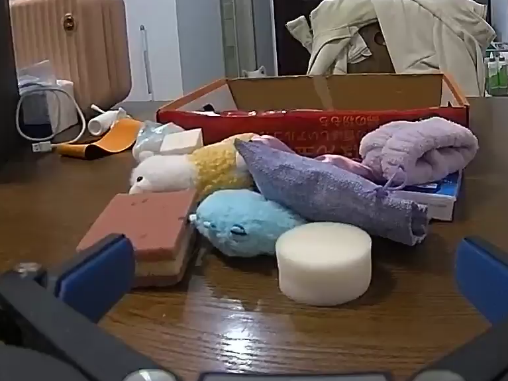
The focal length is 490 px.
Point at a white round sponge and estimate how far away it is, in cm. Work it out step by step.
Location: (326, 262)
Edges: (277, 264), (371, 264)
Size in pixels = 371 - 277 = 94 px
Physical size ≈ 5.7 cm
Distance = focal length * physical size / size in pixels = 490 * 5.7 / 94 = 29.7 cm
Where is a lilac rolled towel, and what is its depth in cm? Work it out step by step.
Location: (418, 152)
Edges: (416, 121), (423, 184)
Size in pixels = sqrt((423 - 416)^2 + (184 - 121)^2) = 63 px
Physical size ≈ 5.2 cm
Distance = focal length * physical size / size in pixels = 490 * 5.2 / 63 = 40.4 cm
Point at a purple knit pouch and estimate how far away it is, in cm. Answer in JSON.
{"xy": [329, 195], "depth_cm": 32.1}
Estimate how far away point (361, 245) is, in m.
0.294
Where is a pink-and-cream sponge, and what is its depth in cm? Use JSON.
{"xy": [147, 231], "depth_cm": 32.2}
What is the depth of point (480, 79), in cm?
127.3
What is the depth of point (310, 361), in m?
0.233
